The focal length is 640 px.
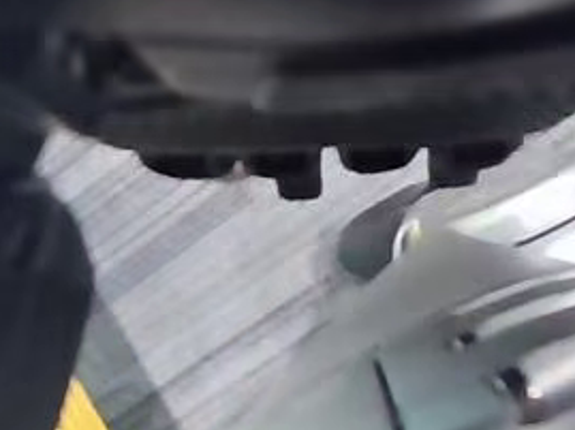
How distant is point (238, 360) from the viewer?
65.9cm

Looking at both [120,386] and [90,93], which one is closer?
[90,93]

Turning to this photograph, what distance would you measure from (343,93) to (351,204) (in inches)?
22.24

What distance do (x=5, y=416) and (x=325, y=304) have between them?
0.559 m

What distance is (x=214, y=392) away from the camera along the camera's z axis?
66.4 cm

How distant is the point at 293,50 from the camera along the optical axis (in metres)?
0.070

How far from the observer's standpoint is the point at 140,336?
26.91 inches

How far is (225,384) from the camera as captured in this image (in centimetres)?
66.2

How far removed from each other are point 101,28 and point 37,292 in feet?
0.142

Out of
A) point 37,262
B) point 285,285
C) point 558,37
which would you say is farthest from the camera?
point 285,285

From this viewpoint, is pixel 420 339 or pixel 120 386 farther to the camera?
pixel 120 386

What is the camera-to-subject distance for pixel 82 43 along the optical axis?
0.226ft

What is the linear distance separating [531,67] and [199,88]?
1.46 inches

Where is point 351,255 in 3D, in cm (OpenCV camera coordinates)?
(6.3, 4.2, 63.4)

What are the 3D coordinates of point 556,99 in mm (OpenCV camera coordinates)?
(35, -14, 88)

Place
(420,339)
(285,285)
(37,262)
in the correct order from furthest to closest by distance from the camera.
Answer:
(285,285), (420,339), (37,262)

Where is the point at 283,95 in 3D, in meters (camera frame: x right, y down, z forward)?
(0.000, -0.013, 0.077)

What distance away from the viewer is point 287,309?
0.650 m

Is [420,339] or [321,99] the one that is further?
[420,339]

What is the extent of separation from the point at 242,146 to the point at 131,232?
2.022ft

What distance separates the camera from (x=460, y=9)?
0.223 feet

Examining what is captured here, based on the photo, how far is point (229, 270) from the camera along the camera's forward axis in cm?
66.3

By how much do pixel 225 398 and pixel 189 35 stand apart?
2.076ft
